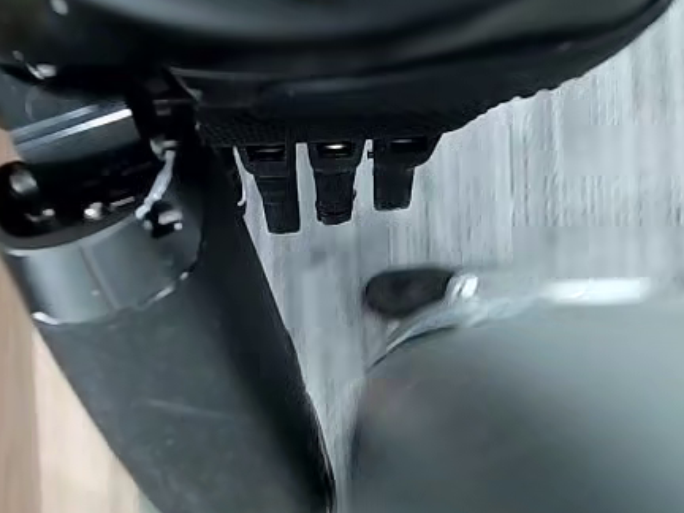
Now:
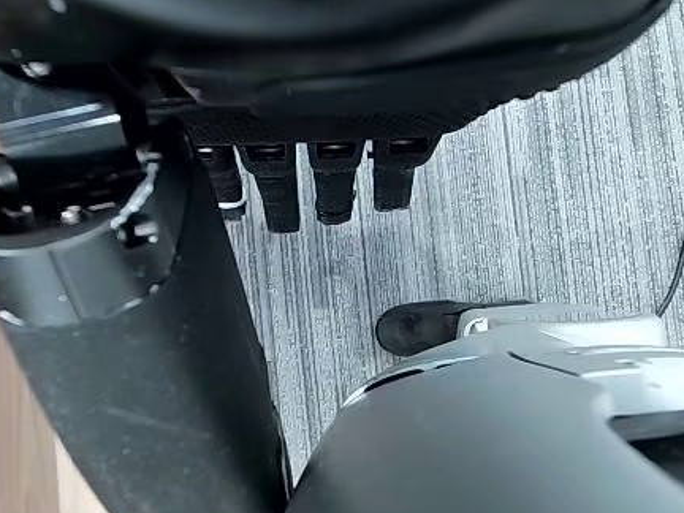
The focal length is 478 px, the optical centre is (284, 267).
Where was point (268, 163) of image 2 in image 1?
on the gripper
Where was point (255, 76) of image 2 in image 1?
on the gripper
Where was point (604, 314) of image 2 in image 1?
[592, 281]
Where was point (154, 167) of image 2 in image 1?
on the gripper
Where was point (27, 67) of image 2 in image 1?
on the gripper
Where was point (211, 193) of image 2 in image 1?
on the gripper
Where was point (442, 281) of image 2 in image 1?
[433, 244]
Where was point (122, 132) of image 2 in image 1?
on the gripper
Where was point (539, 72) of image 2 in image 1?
on the gripper
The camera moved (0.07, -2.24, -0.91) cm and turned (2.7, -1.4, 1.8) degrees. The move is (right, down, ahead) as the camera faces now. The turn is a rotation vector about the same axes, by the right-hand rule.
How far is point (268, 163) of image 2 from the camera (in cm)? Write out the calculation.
Match in image 1: it moves with the camera, so can't triangulate
Depth ≈ 10.9 cm
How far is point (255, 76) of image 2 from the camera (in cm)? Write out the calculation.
Match in image 1: it moves with the camera, so can't triangulate
Depth ≈ 5.4 cm
